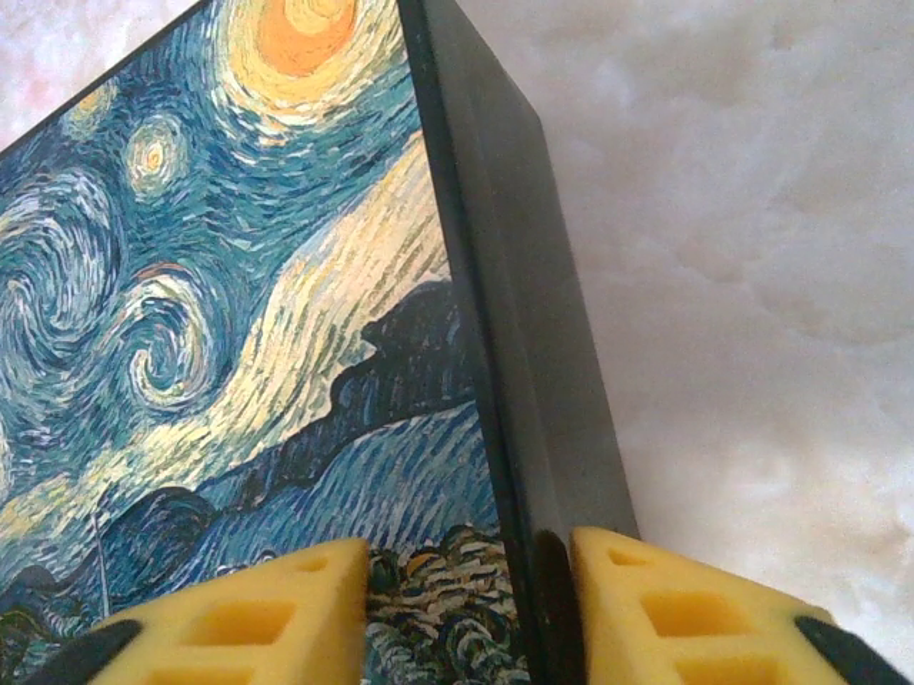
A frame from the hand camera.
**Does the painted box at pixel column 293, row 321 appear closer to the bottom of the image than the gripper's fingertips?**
no

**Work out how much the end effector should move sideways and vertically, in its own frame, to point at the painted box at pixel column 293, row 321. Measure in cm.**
left by 3.1 cm and up by 3.2 cm

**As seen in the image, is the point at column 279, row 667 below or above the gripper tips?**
below

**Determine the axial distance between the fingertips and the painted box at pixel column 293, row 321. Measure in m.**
0.028 m

